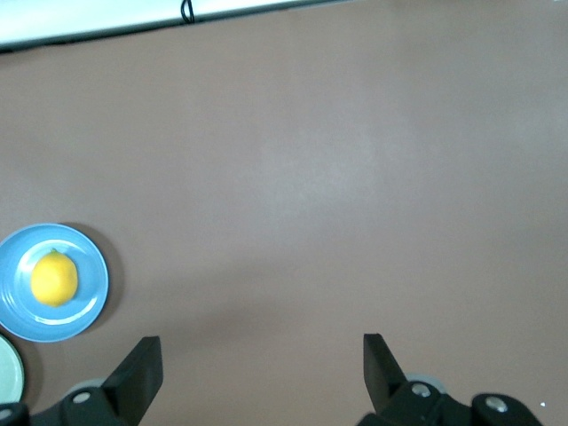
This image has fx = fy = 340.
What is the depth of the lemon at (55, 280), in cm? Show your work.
Actual size: about 7.8 cm
Endpoints: (37, 262), (72, 297)
Size in the image = sqrt((72 - 37)^2 + (297 - 262)^2) = 49 px
Depth = focal length * actual size / size in the image = 340 * 7.8 / 49 = 54.1 cm
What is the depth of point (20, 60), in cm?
59.0
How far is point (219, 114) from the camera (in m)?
0.606
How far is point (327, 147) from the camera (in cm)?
61.4
